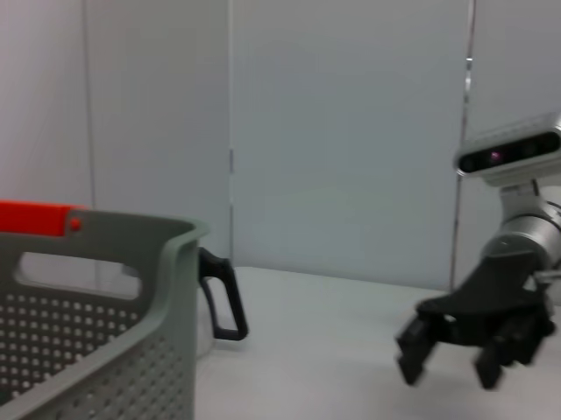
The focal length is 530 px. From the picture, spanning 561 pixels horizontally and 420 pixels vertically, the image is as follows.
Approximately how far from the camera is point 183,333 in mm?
316

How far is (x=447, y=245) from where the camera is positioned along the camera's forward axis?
2.822 ft

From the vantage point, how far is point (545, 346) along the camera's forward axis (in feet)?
2.113

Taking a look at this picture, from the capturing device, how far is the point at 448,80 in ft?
2.703

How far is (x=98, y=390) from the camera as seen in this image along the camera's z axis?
0.777 feet

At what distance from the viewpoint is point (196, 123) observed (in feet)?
2.702

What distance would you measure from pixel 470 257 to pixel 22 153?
25.88 inches

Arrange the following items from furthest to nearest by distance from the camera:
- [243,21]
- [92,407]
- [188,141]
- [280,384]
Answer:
[243,21], [188,141], [280,384], [92,407]

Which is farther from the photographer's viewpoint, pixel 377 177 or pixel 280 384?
pixel 377 177

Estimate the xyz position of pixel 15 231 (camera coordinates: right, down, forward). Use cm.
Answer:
(-19.7, 1.4, 41.0)

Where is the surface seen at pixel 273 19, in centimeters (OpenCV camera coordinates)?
(-0.3, -32.4, 89.3)

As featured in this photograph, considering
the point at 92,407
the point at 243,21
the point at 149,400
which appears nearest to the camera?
the point at 92,407

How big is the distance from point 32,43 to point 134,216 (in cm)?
26.0

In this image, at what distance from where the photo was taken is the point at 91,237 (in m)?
0.390

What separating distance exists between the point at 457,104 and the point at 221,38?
0.391 meters

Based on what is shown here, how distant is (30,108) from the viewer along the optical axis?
523 mm

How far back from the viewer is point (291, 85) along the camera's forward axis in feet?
2.957

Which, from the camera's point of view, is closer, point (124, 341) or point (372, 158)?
point (124, 341)

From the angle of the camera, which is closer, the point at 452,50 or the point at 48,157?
the point at 48,157

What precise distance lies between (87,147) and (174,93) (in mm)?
197

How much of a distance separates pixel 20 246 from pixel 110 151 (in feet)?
0.802

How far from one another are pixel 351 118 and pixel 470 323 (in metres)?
0.515

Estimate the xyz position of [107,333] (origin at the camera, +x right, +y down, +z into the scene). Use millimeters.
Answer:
(-124, 89, 396)
